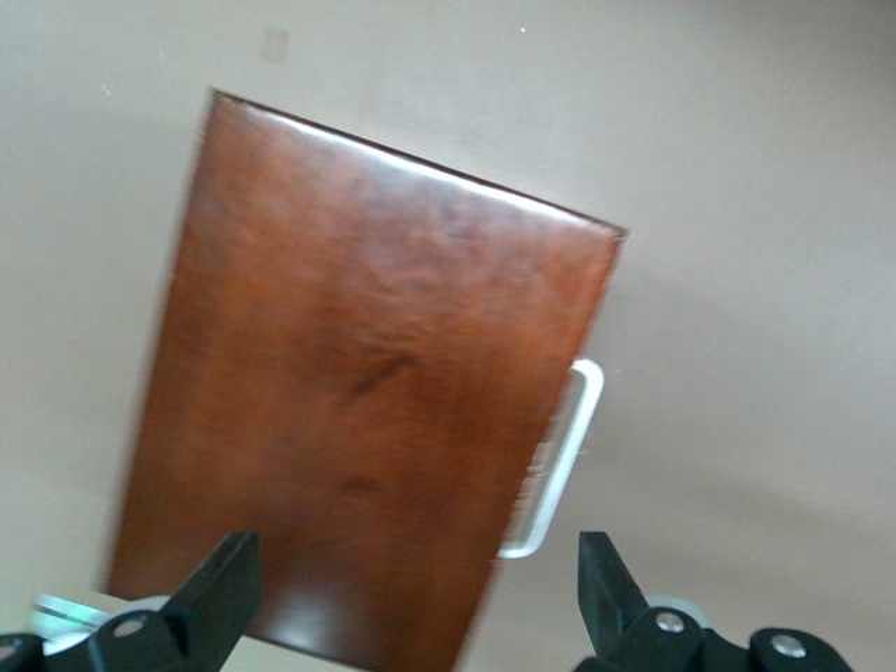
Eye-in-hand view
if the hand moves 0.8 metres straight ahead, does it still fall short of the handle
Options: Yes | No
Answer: No
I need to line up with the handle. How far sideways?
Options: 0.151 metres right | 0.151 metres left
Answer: 0.151 metres right
